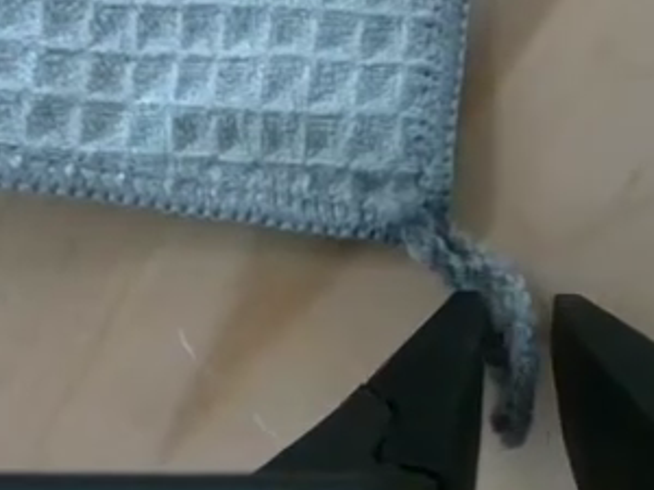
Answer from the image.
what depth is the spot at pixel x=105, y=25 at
The scene depth at the spot at pixel x=105, y=25 is 10.8 centimetres.
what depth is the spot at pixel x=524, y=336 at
The scene depth at the spot at pixel x=524, y=336 is 10.7 centimetres.
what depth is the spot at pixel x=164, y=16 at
The scene depth at the spot at pixel x=164, y=16 is 10.7 centimetres.
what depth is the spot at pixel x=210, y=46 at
The scene depth at the spot at pixel x=210, y=46 is 10.7 centimetres.
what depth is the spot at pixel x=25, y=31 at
The scene depth at the spot at pixel x=25, y=31 is 10.9 centimetres.
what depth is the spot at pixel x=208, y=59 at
The scene depth at the spot at pixel x=208, y=59 is 10.7 centimetres.
